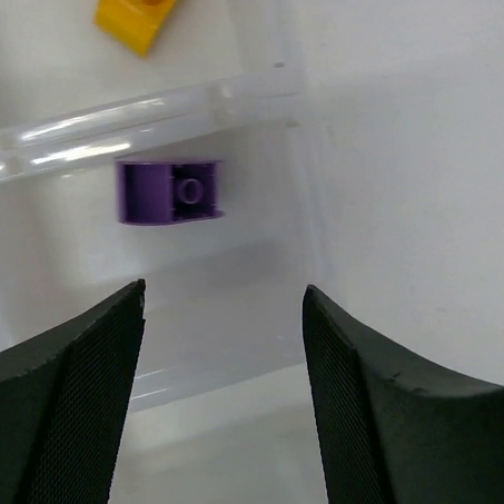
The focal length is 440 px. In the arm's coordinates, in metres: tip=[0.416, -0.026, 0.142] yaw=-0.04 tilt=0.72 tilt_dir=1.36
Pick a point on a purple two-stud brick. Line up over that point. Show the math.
Purple two-stud brick: at (177, 191)
Going straight down, the gripper lands at: (201, 231)
Error right in the image ≈ -0.015 m
Error up in the image ≈ 0.027 m
Image right, in the arm's axes = (cos(yaw), sin(yaw)) = (cos(-0.04), sin(-0.04)) = (0.999, -0.040)
Image up, in the arm's axes = (-sin(yaw), cos(yaw)) = (0.040, 0.999)
Move = error right * image right + error up * image up = -0.015 * (0.999, -0.040) + 0.027 * (0.040, 0.999) = (-0.014, 0.028) m
Target = tip + move = (0.416, -0.026) + (-0.014, 0.028) = (0.402, 0.002) m
Length of the move = sqrt((-0.014)^2 + 0.028^2) = 0.031 m
Lined up already (within 0.02 m)? 0.031 >= 0.02, so no
